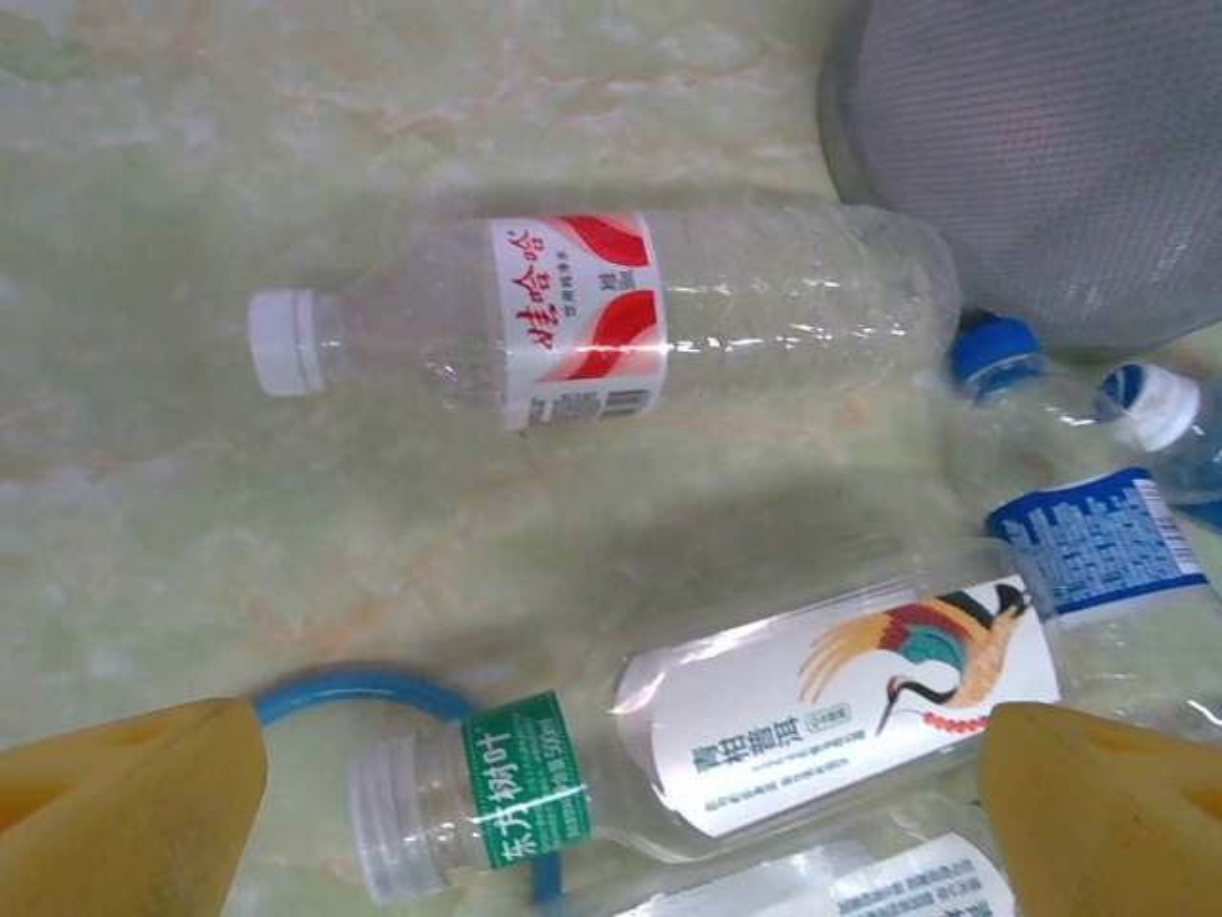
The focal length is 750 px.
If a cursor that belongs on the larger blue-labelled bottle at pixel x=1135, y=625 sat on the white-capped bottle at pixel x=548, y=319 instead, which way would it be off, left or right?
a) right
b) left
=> b
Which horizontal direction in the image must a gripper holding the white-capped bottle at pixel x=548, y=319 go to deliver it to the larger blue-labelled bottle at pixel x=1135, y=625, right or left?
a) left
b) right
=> b
